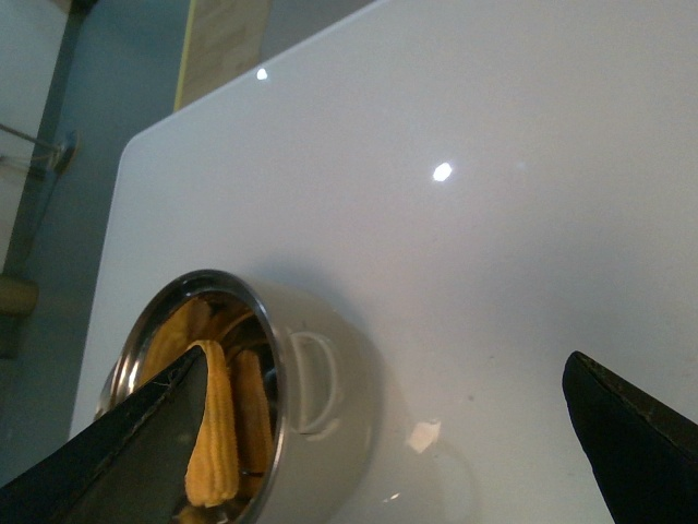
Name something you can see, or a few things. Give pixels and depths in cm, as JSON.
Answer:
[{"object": "pot", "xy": [265, 403], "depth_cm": 42.2}, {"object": "corn", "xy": [213, 437], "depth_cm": 36.8}]

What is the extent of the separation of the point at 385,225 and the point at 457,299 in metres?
0.115

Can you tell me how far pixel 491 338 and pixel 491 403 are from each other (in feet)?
0.174

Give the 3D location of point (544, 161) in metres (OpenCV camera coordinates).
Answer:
(0.174, -0.095, 0.386)

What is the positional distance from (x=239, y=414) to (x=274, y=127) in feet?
1.270

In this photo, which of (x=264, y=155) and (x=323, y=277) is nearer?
(x=323, y=277)

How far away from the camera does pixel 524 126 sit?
1.332ft

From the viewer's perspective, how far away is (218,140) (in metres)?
0.673

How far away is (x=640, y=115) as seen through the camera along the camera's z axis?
1.158 feet

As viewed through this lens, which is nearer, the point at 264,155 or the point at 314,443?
the point at 314,443

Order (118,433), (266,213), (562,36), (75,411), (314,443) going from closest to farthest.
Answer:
(118,433) → (314,443) → (562,36) → (266,213) → (75,411)

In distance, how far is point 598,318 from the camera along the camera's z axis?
1.074 ft

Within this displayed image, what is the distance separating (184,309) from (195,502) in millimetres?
170

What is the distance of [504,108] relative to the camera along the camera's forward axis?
0.423 meters

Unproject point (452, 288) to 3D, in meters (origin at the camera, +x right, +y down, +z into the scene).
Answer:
(0.095, 0.020, 0.402)

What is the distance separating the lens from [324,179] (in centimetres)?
52.6

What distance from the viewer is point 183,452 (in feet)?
0.292

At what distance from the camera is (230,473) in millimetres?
366
